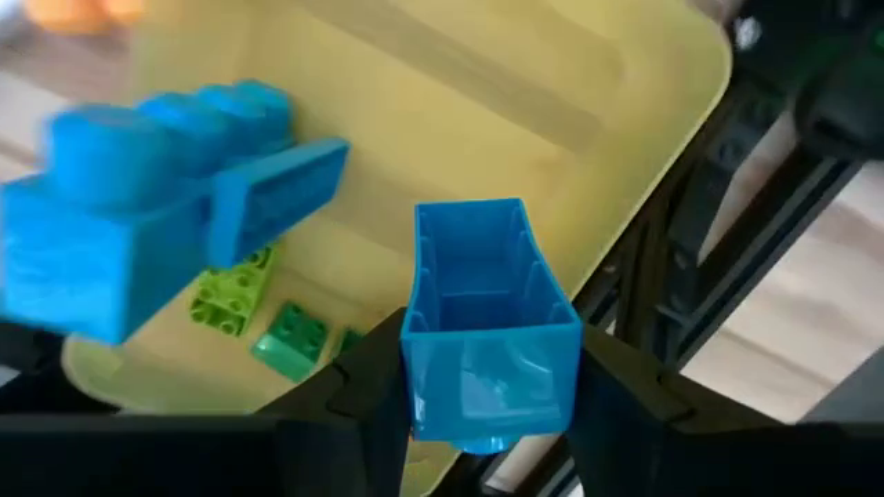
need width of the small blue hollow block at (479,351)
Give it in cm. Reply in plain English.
The span of the small blue hollow block at (479,351) from edge to edge is 3.2cm.
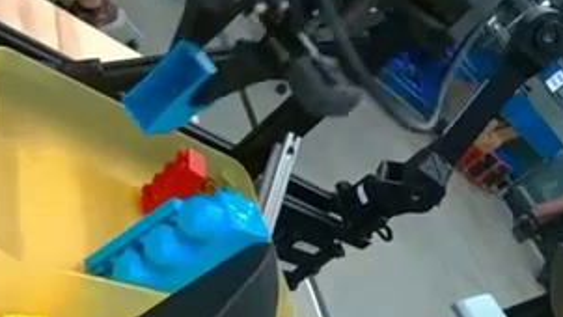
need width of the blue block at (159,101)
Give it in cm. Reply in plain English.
The span of the blue block at (159,101) from edge to edge is 3.9cm.
